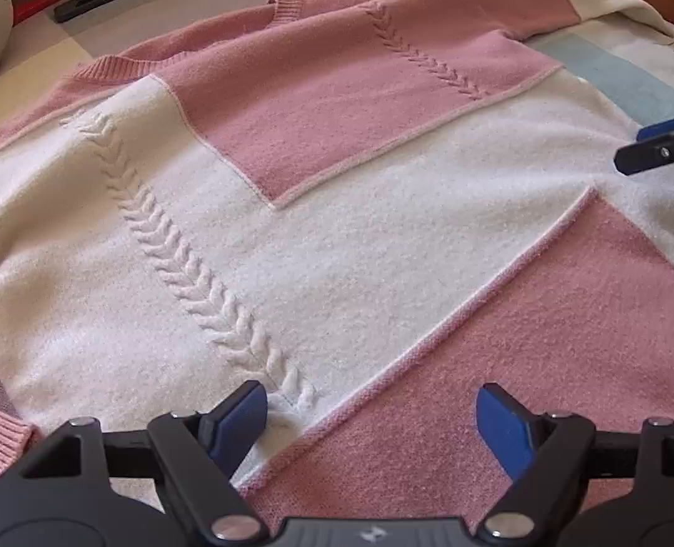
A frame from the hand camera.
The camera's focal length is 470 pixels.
Where along the depth axis is the pink-and-white sweater @ [316, 210], counting from the camera? Reply in plain English.
=> 8.8 inches or so.
does the spot at [186, 243] sit further than 20 inches away from the lens
Answer yes or no.
=> No.
Could you estimate how far the spot at [208, 361] is from the camera? Reply in plain English.
=> 6.8 inches, roughly.
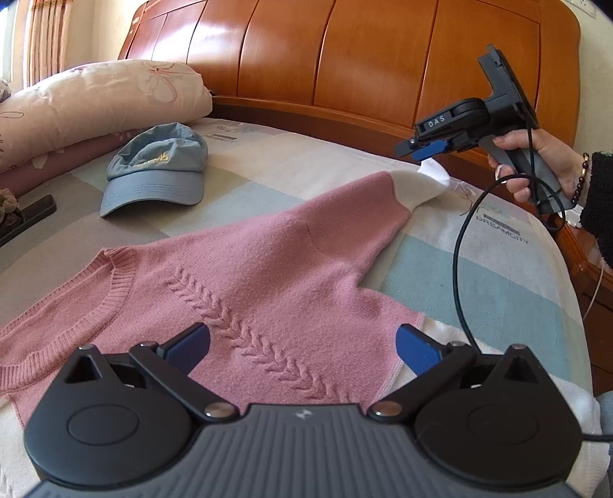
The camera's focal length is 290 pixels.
Where along the depth axis is the pink knitted sweater @ [245, 284], counting from the camera? Reply in plain English.
=> 9.1 inches or so.
does the wooden headboard @ [345, 58] sit further than 9 inches away from the lens
Answer yes or no.
=> Yes.
Could you estimate how far the blue cap @ [153, 169] is from the camera? Reply in plain English.
=> 13.5 inches, roughly.
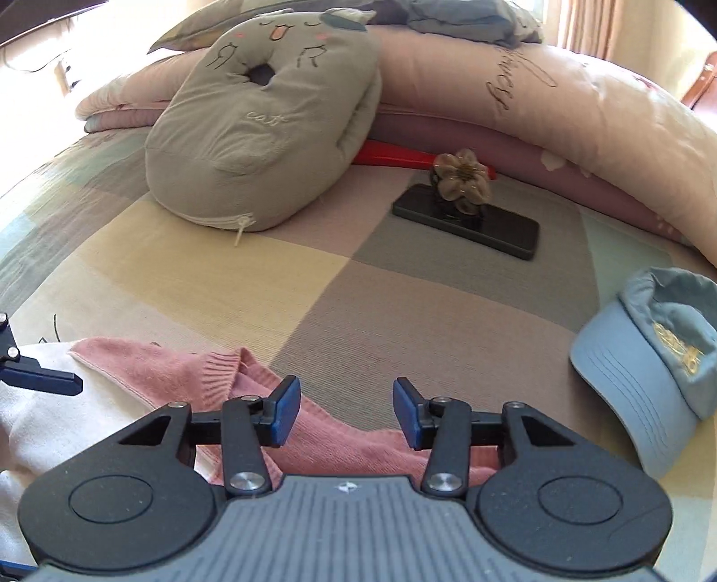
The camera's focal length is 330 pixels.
Where along the depth axis is the flower hair clip @ [462, 179], counting from the camera? Reply in plain English.
=> 12.1 inches or so.
does the spot at [300, 220] sit further than 5.9 inches away from the lens
Answer yes or no.
=> Yes.
Could you estimate how far the spot at [573, 456] is from the camera? Reply in plain English.
=> 2.2 inches, roughly.
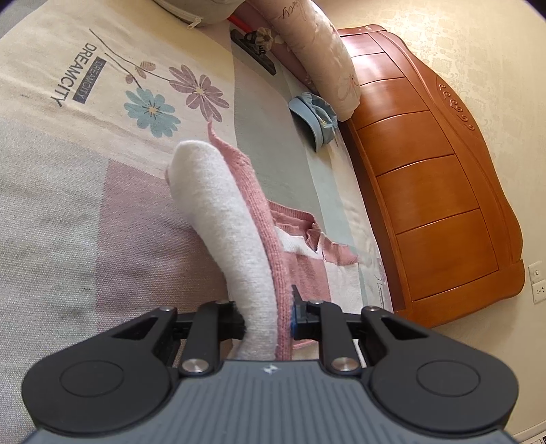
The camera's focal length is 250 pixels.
Where along the depth axis is the spot at [234, 364], counting from the camera? Reply in plain English.
=> 2.5 inches or so.
does the spot at [196, 59] sit further than 6 inches away from the lens
Answer yes or no.
=> Yes.
Could you estimate how far the cap @ [317, 115] is from the camera? Reply in plain English.
=> 24.6 inches, roughly.
